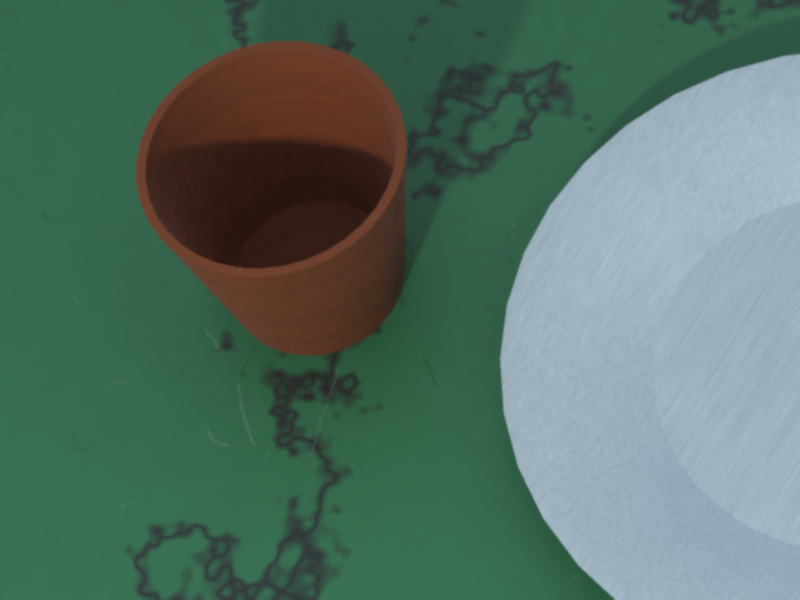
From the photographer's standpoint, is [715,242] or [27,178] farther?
[27,178]

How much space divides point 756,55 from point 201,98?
0.630 feet

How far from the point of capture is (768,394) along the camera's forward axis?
2.683ft

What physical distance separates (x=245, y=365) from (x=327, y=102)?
0.091 m

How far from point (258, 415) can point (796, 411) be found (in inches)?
6.79

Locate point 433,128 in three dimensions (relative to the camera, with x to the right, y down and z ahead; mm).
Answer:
(11, -58, 889)

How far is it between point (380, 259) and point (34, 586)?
0.152 m

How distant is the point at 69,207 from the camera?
897 millimetres

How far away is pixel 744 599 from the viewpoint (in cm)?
77.8

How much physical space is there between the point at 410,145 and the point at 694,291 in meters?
0.114

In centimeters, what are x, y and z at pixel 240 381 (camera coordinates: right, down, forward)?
(-5.2, 2.7, 85.5)

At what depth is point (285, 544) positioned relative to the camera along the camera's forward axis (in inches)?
32.46

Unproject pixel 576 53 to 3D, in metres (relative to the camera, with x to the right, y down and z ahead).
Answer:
(0.060, -0.084, 0.894)

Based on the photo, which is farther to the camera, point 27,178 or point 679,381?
point 27,178

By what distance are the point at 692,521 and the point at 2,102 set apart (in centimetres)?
29.5

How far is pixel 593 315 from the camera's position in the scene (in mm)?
833

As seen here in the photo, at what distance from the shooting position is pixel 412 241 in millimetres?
869

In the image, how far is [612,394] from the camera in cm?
82.1

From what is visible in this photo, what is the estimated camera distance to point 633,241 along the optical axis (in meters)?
0.844

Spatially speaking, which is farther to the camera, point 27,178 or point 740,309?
point 27,178

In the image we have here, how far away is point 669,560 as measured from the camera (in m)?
0.788
